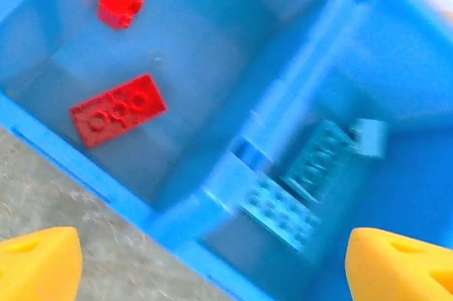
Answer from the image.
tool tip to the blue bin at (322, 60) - 0.172 m
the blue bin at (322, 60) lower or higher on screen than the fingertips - higher
